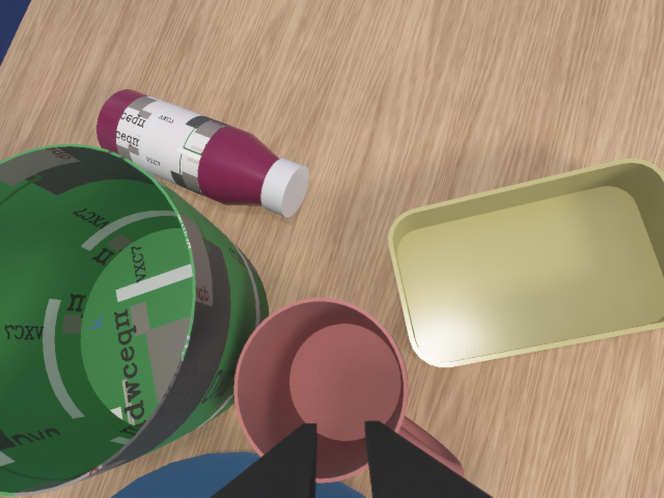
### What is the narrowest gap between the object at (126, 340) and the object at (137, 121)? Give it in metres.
0.014 m.

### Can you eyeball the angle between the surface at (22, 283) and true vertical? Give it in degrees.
4 degrees.

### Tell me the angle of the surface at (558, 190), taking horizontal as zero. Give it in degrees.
90 degrees.

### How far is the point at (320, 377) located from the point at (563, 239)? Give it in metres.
0.147 m.

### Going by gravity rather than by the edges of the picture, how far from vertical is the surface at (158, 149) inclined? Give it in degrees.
61 degrees.

